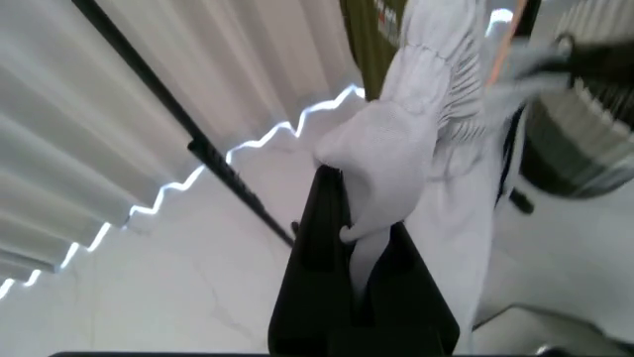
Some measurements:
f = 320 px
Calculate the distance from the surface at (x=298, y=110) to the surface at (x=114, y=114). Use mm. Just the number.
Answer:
768
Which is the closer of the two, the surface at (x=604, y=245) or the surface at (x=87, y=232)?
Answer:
surface at (x=604, y=245)
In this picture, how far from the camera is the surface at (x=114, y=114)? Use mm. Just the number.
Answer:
1197
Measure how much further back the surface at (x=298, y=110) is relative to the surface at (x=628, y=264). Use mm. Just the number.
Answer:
659
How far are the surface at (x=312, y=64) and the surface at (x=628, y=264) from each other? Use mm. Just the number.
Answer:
1257
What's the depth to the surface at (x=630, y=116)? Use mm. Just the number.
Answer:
925
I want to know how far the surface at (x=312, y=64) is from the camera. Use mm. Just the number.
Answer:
1390
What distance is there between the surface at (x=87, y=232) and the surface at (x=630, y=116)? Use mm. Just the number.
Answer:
2114
